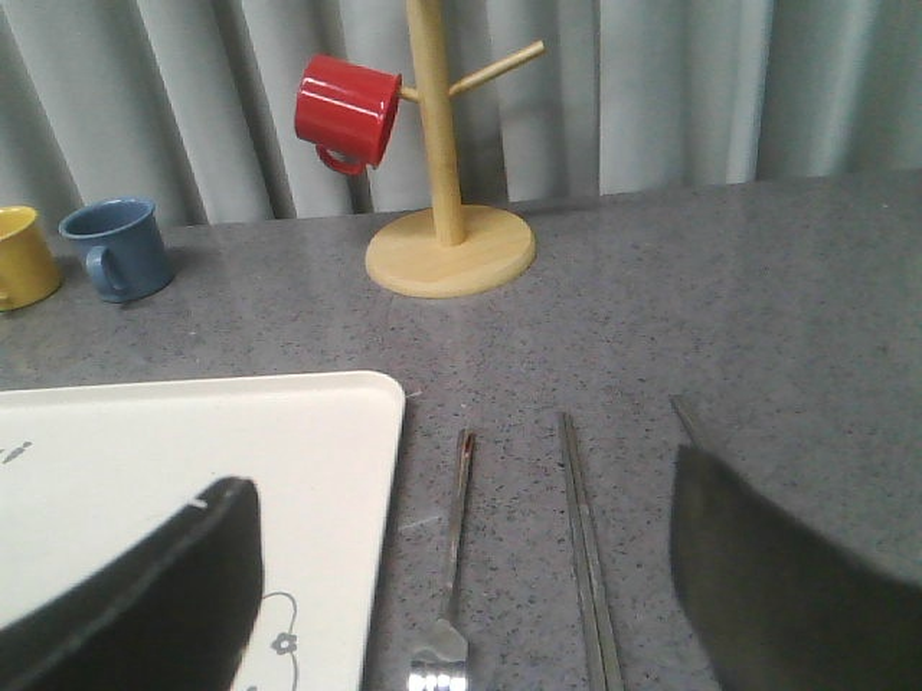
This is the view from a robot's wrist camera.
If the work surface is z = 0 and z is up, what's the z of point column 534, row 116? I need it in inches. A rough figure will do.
Its height is 3 inches.

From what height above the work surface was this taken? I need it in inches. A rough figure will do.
It's 12 inches up.

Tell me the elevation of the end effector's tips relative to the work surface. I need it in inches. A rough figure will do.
The tips are 8 inches up.

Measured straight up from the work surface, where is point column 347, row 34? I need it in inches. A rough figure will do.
Its height is 6 inches.

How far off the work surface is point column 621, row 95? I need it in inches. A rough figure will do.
Its height is 4 inches.

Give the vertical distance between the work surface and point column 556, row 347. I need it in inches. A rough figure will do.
Its height is 0 inches.

